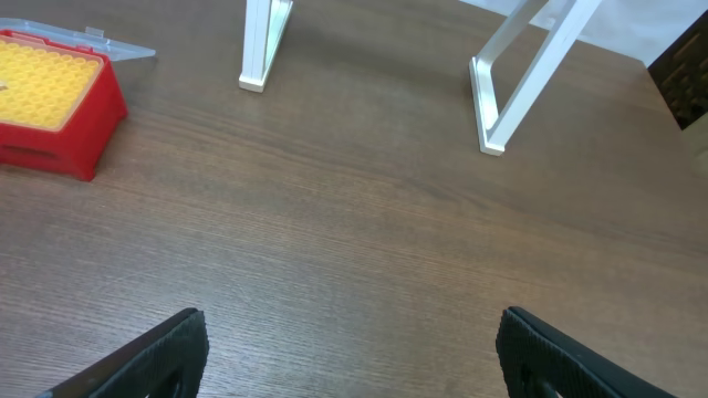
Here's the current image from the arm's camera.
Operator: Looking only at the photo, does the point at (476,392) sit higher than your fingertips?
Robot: No.
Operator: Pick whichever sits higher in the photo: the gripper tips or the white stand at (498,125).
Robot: In the photo, the white stand at (498,125) appears higher than the gripper tips.
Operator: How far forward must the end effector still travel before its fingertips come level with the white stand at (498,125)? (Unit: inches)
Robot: 12.8 in ahead.
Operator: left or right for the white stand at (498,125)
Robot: Right!
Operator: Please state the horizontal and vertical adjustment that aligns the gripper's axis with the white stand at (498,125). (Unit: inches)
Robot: Shift 6.2 in right and 1.7 in down.
